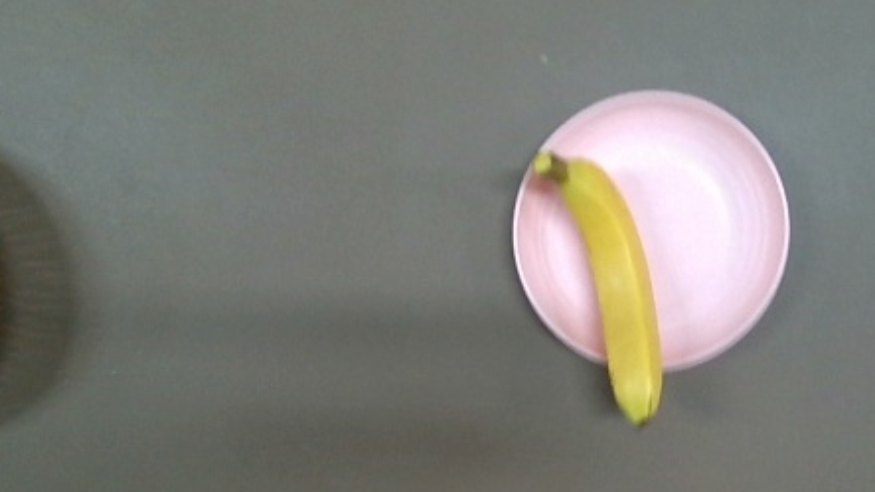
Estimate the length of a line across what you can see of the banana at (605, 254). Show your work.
Physical size ≈ 18.3 cm
Edge pixels: (572, 161), (658, 405)
Apparent size = √((658 - 572)² + (405 - 161)²) = 259 px
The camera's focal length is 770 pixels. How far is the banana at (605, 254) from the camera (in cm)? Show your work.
Distance = focal length · physical size / apparent size = 770 · 18.3 / 259 = 54.4 cm
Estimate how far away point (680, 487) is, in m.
0.601
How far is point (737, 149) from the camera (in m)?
0.541
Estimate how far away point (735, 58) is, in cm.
54.8
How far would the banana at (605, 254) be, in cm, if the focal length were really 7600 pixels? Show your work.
Distance = focal length · physical size / apparent size = 7600 · 18.3 / 259 = 537.0 cm
